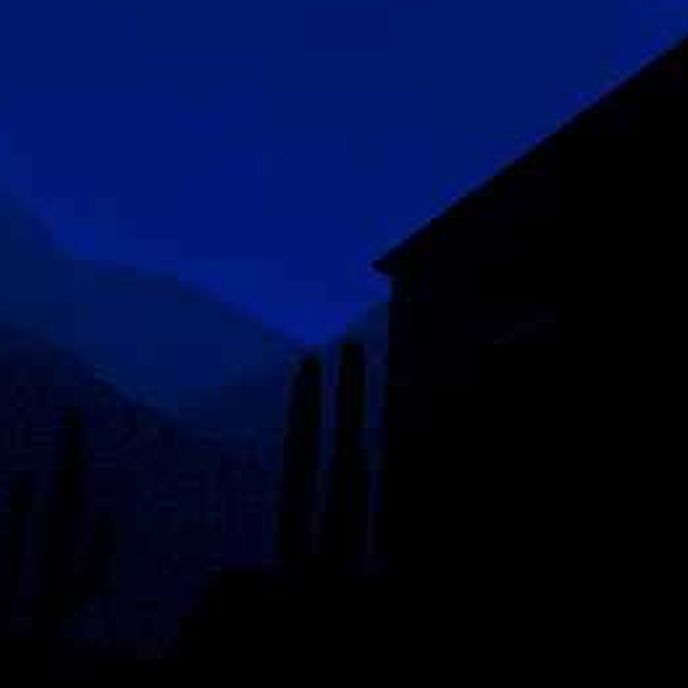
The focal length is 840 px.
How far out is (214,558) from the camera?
3206 cm

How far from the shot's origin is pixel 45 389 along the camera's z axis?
34.5 metres

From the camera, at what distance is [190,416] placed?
57295mm

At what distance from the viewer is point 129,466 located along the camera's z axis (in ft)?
109

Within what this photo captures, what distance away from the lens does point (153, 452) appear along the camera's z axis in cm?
3498

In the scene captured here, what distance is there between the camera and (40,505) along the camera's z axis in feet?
95.7

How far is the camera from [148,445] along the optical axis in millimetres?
35213

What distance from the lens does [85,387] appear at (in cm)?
3712

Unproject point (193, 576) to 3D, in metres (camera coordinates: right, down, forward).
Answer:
(-5.80, 8.62, 30.37)

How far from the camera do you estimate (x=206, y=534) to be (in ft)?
108

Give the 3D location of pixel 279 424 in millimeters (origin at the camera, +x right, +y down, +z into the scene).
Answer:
(-4228, 4823, 50122)
